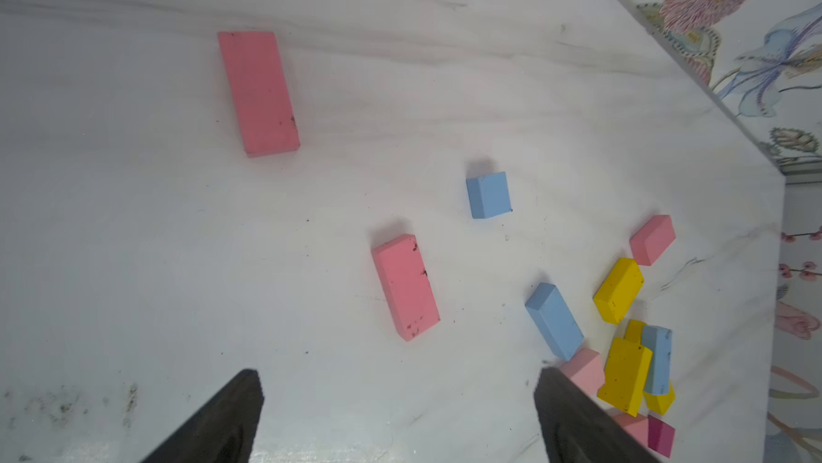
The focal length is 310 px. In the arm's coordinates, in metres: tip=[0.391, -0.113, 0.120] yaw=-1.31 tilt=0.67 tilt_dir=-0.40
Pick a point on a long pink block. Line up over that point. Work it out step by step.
Long pink block: pixel (252, 61)
Spot straight below the gripper: (323, 305)
Offset right in the image ≈ -0.043 m
Offset up in the image ≈ 0.127 m
Image right, in the arm's axes = (cos(yaw), sin(yaw)) = (cos(-1.31), sin(-1.31)) = (0.258, -0.966)
Image up, in the arm's axes = (-sin(yaw), cos(yaw)) = (0.966, 0.258)
Move = offset right × image right + offset up × image up = -0.043 × (0.258, -0.966) + 0.127 × (0.966, 0.258) = (0.112, 0.074) m
Goal = tip + move = (0.391, -0.113) + (0.112, 0.074) = (0.503, -0.039) m
Distance to move = √(0.112² + 0.074²) = 0.134 m
Lined up before the move (within 0.02 m)? 0.134 ≥ 0.02, so no
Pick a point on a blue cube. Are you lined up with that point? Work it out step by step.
Blue cube: pixel (548, 309)
Spot straight below the gripper: (323, 305)
Offset right in the image ≈ 0.184 m
Offset up in the image ≈ -0.019 m
Image right, in the arm's axes = (cos(yaw), sin(yaw)) = (cos(-1.31), sin(-1.31)) = (0.258, -0.966)
Image up, in the arm's axes = (-sin(yaw), cos(yaw)) = (0.966, 0.258)
Move = offset right × image right + offset up × image up = 0.184 × (0.258, -0.966) + (-0.019) × (0.966, 0.258) = (0.029, -0.183) m
Goal = tip + move = (0.391, -0.113) + (0.029, -0.183) = (0.420, -0.296) m
Distance to move = √(0.029² + (-0.183)²) = 0.185 m
Lined up (within 0.02 m)? 0.185 ≥ 0.02, so no
